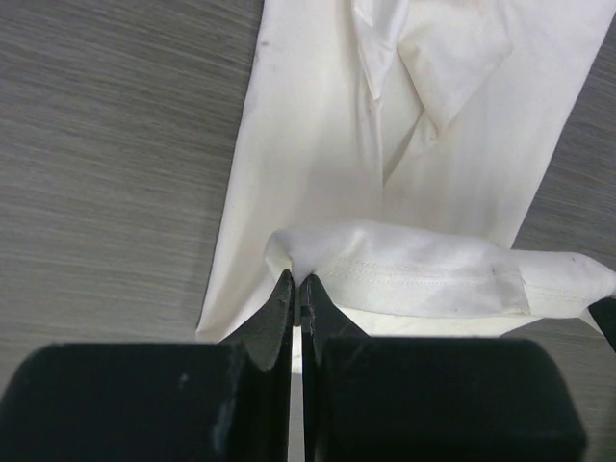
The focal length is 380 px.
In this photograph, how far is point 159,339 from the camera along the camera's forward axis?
0.268m

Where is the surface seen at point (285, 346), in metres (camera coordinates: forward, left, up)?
(0.077, 0.005, -0.023)

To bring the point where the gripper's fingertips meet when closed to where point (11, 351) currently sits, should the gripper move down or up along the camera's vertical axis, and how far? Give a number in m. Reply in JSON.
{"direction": "down", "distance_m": 0.060}

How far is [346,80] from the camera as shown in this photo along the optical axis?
24.8 cm

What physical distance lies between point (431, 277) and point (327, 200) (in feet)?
0.391

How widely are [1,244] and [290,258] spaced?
0.642 ft

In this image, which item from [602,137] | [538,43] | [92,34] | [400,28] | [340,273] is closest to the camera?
[340,273]

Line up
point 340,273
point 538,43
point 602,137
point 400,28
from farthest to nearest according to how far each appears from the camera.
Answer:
point 602,137 → point 538,43 → point 400,28 → point 340,273

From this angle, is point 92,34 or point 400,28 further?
point 400,28

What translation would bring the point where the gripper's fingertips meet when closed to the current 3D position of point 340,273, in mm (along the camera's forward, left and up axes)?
(7, -16, 1)

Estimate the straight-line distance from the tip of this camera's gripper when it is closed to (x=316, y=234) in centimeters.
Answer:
2.0

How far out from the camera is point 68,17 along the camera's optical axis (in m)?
0.203

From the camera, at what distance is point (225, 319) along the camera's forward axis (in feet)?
0.890

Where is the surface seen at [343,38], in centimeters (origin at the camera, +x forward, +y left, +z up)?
(24.0, -2.2, 12.4)

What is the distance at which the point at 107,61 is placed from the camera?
8.40 inches

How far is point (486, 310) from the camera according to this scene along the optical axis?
0.169 meters

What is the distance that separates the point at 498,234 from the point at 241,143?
0.219 m

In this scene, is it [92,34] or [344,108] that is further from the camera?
[344,108]

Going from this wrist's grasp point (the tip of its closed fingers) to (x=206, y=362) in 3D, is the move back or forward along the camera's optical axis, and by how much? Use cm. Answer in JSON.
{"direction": "back", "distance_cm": 11.6}

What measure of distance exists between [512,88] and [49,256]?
34.0cm

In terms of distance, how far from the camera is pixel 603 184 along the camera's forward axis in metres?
0.323

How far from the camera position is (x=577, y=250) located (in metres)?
0.338

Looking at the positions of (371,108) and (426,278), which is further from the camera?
(371,108)

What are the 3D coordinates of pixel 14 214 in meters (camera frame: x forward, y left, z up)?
(0.224, 0.177, 0.011)

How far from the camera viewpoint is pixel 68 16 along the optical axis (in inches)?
8.01

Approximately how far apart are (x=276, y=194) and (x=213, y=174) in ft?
0.144

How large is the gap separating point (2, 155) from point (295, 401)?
0.229 meters
